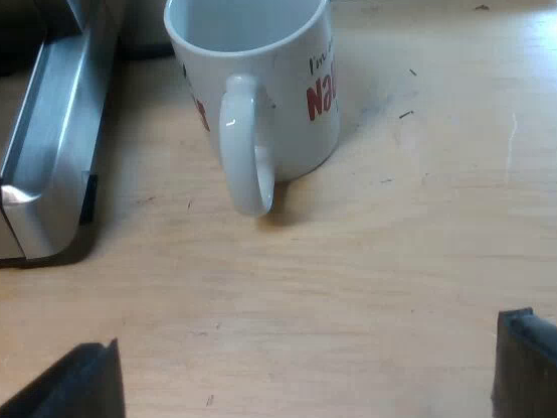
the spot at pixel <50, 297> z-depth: 0.33 metres
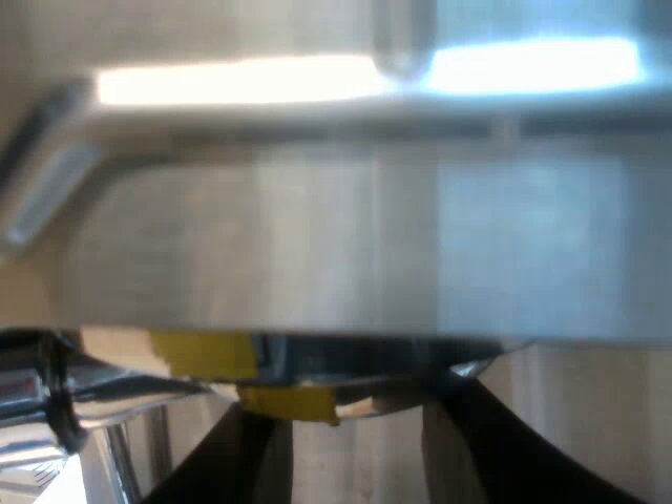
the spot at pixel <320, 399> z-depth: 0.09 metres
